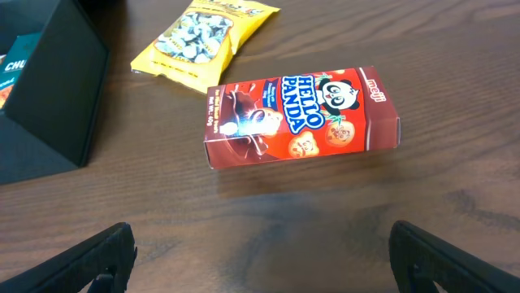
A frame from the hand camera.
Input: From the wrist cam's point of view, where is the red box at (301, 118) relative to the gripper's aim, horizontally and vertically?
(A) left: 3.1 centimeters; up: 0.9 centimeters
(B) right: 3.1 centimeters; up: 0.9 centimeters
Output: B
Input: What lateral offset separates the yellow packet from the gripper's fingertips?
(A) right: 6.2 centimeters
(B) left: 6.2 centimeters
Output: B
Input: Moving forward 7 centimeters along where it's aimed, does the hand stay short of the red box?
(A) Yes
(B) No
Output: A
